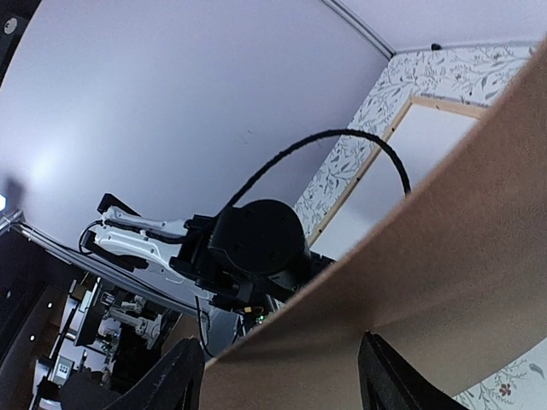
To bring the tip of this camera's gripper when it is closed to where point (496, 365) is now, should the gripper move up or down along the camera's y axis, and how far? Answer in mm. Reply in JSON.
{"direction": "down", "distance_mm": 105}

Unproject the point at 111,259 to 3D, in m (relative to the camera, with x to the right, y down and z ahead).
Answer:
(-0.255, 0.087, 0.400)

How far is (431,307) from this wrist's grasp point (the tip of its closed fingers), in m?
0.061

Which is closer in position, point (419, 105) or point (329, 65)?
point (419, 105)

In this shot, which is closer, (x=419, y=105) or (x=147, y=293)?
(x=419, y=105)

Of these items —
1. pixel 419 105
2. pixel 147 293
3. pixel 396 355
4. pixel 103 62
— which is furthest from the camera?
pixel 147 293

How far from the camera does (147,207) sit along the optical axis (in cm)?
75.9

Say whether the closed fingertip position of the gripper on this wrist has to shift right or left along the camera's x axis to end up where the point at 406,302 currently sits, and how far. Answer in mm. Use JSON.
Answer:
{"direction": "right", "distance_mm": 45}

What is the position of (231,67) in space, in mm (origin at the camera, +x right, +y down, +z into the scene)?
(-112, -350, 687)

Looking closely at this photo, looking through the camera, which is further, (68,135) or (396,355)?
(68,135)

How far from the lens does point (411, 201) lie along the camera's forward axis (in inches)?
2.59

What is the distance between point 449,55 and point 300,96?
0.405 metres

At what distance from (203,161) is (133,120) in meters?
0.221

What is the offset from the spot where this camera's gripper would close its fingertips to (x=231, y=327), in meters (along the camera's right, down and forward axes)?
(-0.123, 0.295, 0.666)

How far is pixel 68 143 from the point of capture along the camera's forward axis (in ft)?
2.111

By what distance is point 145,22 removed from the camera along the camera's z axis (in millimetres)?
591

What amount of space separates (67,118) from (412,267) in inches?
33.15

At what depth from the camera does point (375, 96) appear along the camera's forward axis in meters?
0.697

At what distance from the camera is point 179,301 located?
2.940 ft

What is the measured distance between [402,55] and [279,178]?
19.40 inches

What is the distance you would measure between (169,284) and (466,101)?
0.919m

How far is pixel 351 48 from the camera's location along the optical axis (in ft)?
2.412

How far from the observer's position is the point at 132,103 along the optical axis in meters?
0.658

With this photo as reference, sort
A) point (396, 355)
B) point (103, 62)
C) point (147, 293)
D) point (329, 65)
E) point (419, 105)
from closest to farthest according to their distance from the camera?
point (396, 355)
point (419, 105)
point (103, 62)
point (329, 65)
point (147, 293)

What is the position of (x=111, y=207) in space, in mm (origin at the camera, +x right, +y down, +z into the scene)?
(-236, 7, 377)

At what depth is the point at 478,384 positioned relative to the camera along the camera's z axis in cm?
21.7
